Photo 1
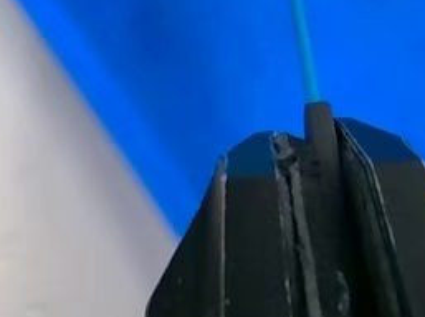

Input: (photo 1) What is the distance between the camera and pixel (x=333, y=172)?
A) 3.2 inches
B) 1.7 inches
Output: A
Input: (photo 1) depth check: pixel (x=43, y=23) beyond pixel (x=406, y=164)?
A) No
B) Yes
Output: B
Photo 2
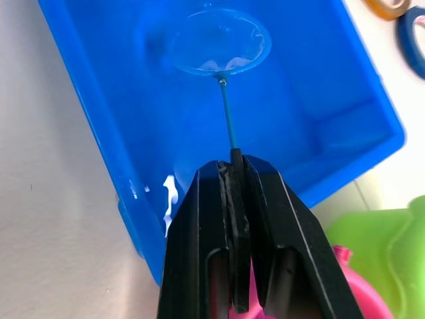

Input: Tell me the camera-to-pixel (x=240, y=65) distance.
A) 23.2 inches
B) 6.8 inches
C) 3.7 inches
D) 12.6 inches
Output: B
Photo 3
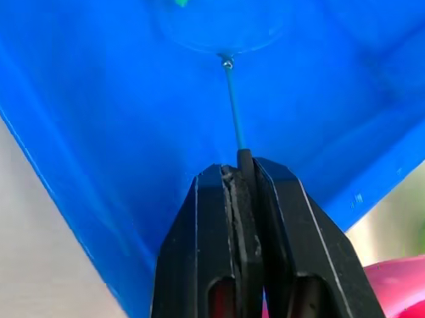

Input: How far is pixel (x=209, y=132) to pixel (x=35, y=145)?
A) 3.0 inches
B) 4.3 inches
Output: A
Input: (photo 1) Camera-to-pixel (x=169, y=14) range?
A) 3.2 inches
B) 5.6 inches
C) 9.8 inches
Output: C
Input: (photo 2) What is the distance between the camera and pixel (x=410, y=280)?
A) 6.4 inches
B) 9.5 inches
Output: A
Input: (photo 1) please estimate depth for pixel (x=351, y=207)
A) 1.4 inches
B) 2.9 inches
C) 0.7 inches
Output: B
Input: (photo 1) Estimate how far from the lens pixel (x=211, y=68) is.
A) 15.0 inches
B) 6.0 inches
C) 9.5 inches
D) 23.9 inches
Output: C
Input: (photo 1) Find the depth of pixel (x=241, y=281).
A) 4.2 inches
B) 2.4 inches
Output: B
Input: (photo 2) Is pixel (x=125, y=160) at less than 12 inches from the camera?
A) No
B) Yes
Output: B
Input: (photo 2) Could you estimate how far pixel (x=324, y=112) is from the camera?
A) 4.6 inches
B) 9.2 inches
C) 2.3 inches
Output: B
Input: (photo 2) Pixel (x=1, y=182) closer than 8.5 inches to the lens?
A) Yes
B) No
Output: A
